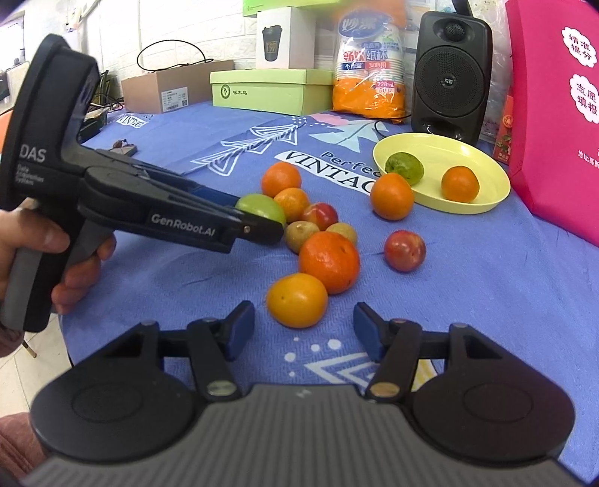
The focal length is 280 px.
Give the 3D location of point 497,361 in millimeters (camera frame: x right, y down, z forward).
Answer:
(53, 33, 57)

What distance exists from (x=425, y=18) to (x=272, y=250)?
17.00 inches

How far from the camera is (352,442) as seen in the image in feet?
0.134

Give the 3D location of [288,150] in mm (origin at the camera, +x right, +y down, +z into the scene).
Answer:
(-19, -124, 371)

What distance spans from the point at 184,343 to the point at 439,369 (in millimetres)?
119

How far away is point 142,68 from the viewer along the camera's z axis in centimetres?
98.0

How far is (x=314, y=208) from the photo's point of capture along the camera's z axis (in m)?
0.227

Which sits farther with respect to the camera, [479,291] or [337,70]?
[337,70]

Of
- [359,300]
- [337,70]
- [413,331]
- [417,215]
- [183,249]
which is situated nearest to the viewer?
[413,331]

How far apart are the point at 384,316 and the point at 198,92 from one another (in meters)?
0.749

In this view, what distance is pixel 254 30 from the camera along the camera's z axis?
0.608 metres

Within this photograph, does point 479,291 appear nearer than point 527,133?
Yes

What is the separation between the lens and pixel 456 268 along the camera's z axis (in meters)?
0.202

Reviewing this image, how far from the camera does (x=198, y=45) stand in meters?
0.737

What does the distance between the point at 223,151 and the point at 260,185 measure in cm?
11.7

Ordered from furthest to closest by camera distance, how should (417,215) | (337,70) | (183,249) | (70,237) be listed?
(337,70)
(417,215)
(183,249)
(70,237)

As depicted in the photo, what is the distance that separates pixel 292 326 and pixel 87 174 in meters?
0.134

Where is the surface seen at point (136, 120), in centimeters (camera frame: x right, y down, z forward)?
(-44.1, -31.7, 59.4)

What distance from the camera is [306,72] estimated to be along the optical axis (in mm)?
437

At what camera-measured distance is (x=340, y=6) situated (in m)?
0.405

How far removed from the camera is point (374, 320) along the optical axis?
101mm

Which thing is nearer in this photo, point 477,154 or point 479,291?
point 479,291

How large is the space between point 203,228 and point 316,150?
271 millimetres
